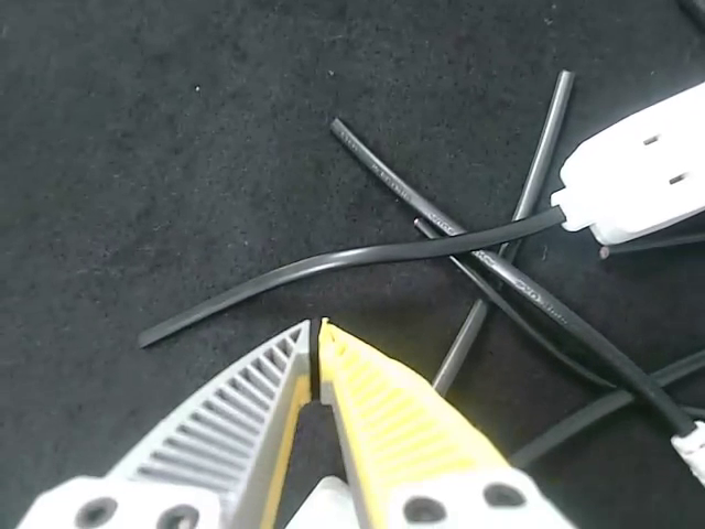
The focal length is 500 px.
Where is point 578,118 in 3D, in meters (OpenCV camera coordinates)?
(0.072, -0.042, 0.152)

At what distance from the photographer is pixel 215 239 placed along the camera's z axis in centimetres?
15.6

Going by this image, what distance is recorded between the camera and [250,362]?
0.359 ft

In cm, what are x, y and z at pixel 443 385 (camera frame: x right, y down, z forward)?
(2.9, 3.5, 14.0)

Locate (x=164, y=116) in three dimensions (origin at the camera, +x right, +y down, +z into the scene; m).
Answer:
(-0.058, -0.047, 0.166)

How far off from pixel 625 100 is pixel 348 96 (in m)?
0.084

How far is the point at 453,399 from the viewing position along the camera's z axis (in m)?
0.140

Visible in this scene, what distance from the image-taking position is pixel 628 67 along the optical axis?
15.4 centimetres

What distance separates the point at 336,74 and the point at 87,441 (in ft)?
0.444

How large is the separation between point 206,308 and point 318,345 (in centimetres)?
4.4

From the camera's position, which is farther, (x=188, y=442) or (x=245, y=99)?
(x=245, y=99)

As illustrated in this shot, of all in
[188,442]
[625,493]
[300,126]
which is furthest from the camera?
[300,126]

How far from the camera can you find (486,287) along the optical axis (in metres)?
0.145

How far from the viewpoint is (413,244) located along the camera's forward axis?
0.472 ft

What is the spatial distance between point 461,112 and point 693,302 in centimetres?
8.5

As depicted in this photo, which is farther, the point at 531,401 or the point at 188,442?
the point at 531,401

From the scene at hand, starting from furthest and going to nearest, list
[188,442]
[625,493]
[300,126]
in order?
[300,126] → [625,493] → [188,442]

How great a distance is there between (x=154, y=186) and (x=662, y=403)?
0.159m

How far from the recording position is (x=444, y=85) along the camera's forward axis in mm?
158

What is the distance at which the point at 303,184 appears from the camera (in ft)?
0.513

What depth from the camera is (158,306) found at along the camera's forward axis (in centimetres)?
15.3

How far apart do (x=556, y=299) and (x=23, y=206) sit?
0.553ft

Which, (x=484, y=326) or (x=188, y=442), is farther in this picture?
(x=484, y=326)
